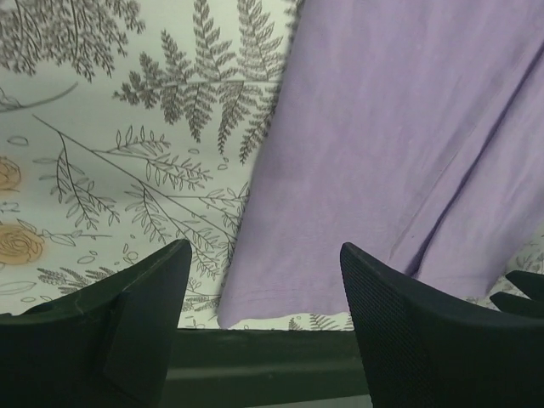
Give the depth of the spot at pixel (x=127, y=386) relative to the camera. 0.083 meters
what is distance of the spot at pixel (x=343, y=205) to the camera 0.207 meters
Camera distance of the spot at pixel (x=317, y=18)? 0.138 meters
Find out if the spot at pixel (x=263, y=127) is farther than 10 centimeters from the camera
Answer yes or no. Yes
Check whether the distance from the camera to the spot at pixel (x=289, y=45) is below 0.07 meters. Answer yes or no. No
